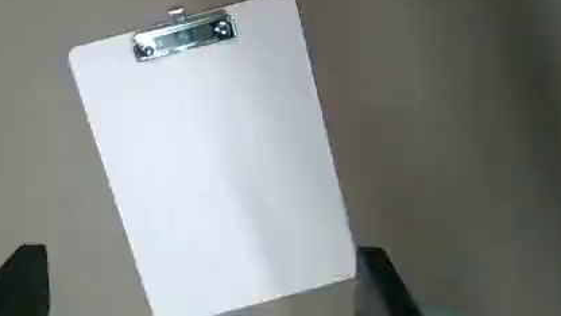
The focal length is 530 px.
what length is the sheet
[millimeters] approximately 313 millimetres
I'm curious how wide the sheet is. [millimeters] approximately 222 millimetres
What's the distance from my viewpoint to the sheet, in millimeters? approximately 526 millimetres
